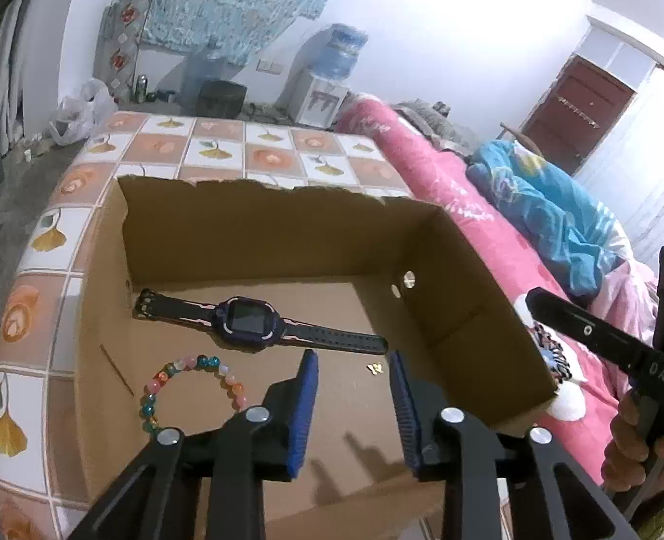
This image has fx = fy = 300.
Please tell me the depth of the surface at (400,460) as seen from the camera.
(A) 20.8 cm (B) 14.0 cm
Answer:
(A) 20.8 cm
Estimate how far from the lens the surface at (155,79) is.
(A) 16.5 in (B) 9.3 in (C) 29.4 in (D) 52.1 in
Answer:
(D) 52.1 in
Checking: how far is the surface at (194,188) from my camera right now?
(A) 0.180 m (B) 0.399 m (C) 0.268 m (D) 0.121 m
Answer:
(A) 0.180 m
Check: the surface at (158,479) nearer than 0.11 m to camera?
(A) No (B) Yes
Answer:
(B) Yes
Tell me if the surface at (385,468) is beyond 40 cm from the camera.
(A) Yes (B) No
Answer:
(B) No
